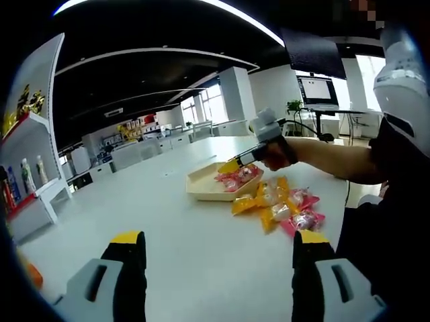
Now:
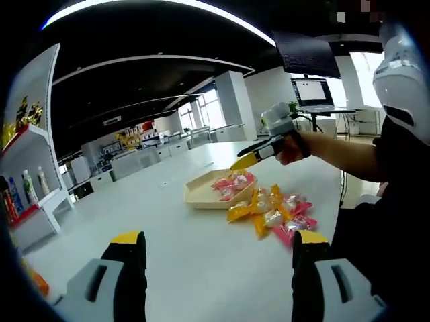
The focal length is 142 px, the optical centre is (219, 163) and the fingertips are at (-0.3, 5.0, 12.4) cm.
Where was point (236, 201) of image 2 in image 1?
[241, 193]
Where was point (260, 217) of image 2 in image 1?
[267, 210]
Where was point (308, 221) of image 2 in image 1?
[315, 216]
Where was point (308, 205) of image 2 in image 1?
[316, 200]
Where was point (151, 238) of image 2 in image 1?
[151, 230]
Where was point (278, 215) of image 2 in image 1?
[285, 208]
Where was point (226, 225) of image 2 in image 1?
[230, 217]
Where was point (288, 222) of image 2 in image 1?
[296, 216]
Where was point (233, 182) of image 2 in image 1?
[238, 174]
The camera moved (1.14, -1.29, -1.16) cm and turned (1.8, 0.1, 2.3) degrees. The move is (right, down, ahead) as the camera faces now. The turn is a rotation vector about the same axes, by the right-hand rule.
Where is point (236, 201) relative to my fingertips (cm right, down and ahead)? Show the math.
Same point in image 1: (241, 193)
Lens distortion: small
Without the rotation = (241, 193) rotated by (-1.8, -0.1, -2.3) degrees = (242, 197)
Shift in x = 242 - 236 = 6 px, too small to triangulate
Estimated depth ≈ 30.6 cm
Right of the camera ≈ 3.9 cm
Down from the camera ≈ 8.6 cm
Offset = (right, down, depth) - fingertips = (3.9, 8.6, 30.6) - (-0.3, 5.0, 12.4) = (4.2, 3.6, 18.2) cm
If I closed now, would that point be between the fingertips? no
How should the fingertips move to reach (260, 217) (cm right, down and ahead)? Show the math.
Same point in image 1: (267, 210)
Lens distortion: small
Without the rotation = (267, 210) rotated by (-1.8, -0.1, -2.3) degrees = (269, 213)
Shift in x = 269 - 260 = 9 px, too small to triangulate
Estimated depth ≈ 23.9 cm
Right of the camera ≈ 7.5 cm
Down from the camera ≈ 9.9 cm
Offset = (right, down, depth) - fingertips = (7.5, 9.9, 23.9) - (-0.3, 5.0, 12.4) = (7.8, 4.9, 11.5) cm
If I closed now, would that point be between the fingertips? no
